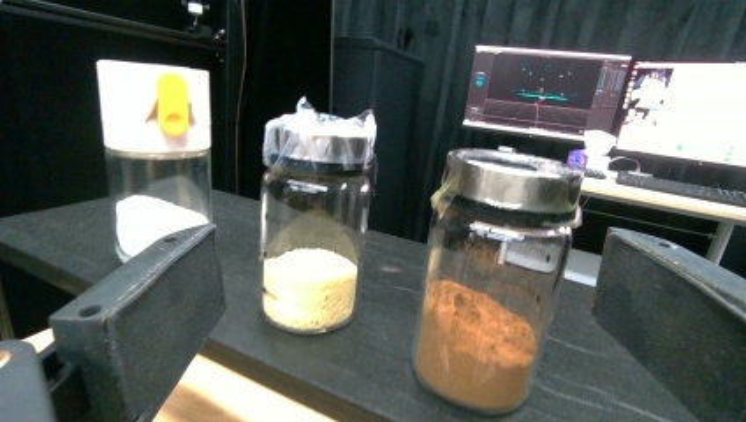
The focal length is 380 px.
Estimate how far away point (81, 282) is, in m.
0.238
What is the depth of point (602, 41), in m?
1.675
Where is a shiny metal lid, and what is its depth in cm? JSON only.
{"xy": [509, 180], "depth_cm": 13.6}
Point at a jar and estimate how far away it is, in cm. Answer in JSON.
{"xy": [505, 215], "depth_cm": 13.9}
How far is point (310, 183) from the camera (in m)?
0.183
